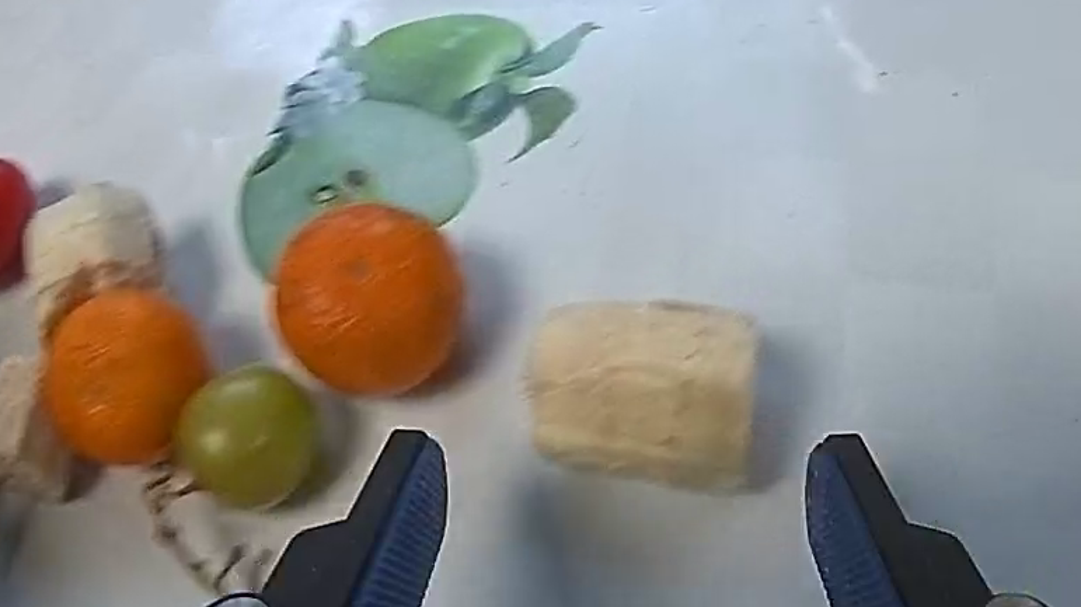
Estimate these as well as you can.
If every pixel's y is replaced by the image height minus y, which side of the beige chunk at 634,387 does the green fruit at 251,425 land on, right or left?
Left.
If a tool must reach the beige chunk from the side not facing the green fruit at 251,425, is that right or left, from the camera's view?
Right.
